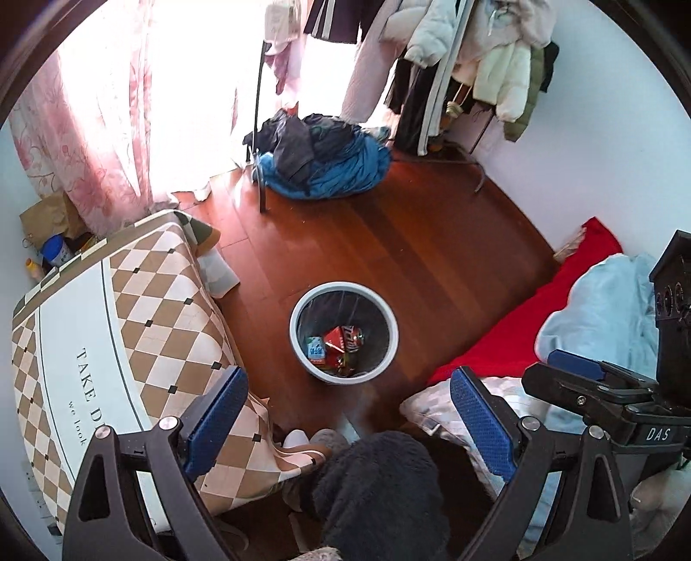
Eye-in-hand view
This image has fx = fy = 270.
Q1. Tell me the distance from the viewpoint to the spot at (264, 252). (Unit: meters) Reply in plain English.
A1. I'd estimate 0.970m.

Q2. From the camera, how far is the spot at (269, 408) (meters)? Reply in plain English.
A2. Roughly 0.714m from the viewpoint.

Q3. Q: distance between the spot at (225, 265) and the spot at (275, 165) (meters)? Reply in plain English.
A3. It's about 0.451m.

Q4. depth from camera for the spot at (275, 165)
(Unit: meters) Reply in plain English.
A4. 0.935m.

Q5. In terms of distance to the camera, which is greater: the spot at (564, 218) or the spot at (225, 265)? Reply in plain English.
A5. The spot at (564, 218) is more distant.

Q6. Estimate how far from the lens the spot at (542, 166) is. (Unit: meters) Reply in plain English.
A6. Around 1.175m.

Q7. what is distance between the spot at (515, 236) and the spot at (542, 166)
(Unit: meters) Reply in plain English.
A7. Best guess: 0.512m.

